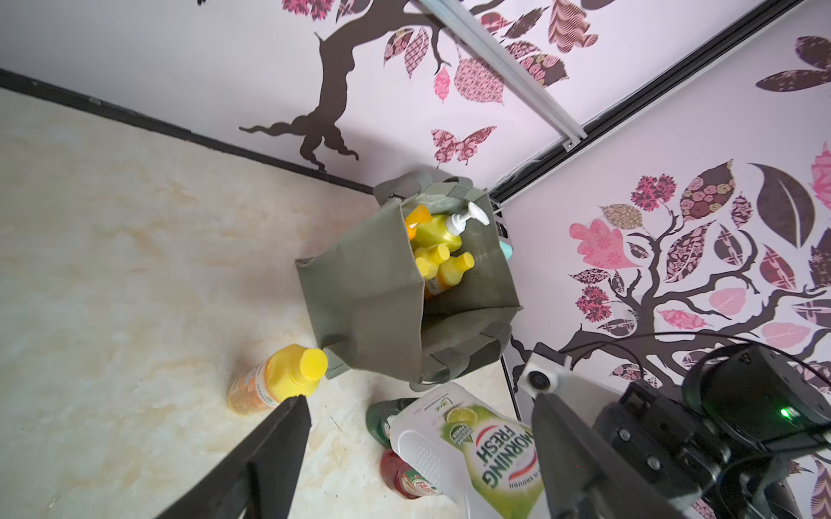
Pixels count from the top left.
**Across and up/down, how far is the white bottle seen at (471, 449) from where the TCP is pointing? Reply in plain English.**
Correction is 4.1 cm to the right and 14.1 cm down.

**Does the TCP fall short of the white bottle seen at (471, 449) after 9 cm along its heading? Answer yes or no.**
No.

